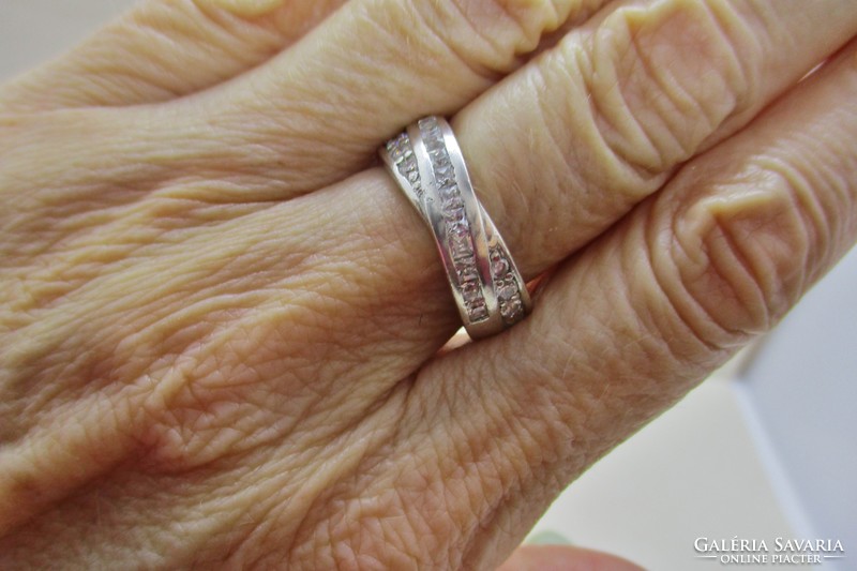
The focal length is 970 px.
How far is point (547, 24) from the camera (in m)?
0.087
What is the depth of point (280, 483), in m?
0.087
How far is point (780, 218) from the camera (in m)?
0.080
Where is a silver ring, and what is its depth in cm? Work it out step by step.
Position in the image: (457, 226)
Edge pixels: (410, 125), (507, 327)
Size in pixels = √((507 - 410)² + (327 - 125)²) = 224 px
True size ≈ 1.9 cm
Distance = focal length · true size / size in pixels = 970 · 1.9 / 224 = 8.2 cm
